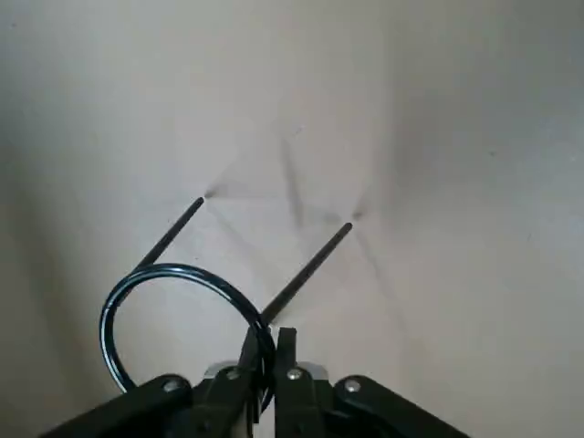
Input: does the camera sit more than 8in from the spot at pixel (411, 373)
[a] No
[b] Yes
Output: b
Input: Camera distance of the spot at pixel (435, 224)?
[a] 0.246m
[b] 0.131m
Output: a
